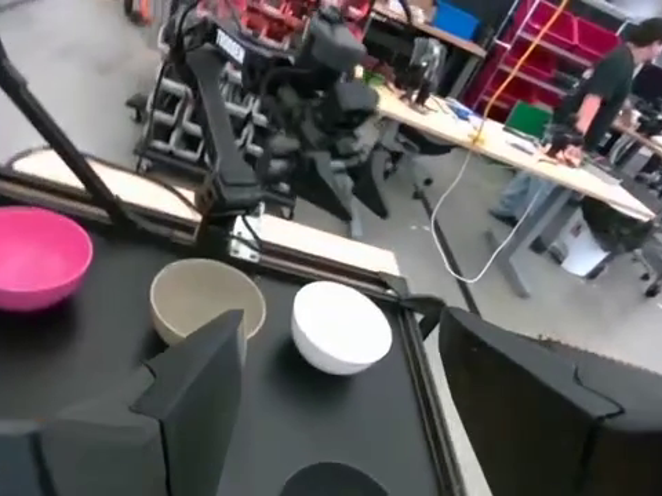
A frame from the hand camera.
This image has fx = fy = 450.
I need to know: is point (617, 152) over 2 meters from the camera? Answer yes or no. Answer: yes
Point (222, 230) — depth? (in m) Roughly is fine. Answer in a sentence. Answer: I'd estimate 0.73 meters.
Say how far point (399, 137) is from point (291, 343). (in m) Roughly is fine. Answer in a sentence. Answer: My estimate is 2.78 meters.
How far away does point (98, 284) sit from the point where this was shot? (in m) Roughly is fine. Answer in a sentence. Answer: I'd estimate 0.60 meters.
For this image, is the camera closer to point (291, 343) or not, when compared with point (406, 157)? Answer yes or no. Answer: yes
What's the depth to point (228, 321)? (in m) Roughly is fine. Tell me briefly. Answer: Depth: 0.09 meters.
